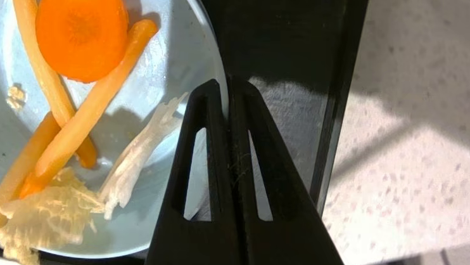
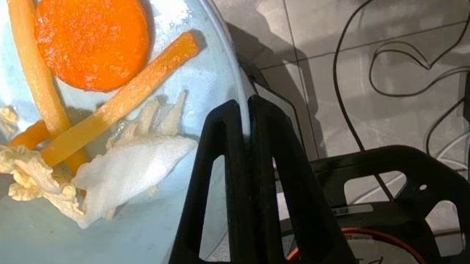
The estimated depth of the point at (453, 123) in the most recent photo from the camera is 45 in.
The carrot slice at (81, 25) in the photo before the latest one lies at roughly 6 in from the camera.
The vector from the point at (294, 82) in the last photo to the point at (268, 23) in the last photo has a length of 6 in.
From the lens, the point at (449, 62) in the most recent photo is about 43 in away.
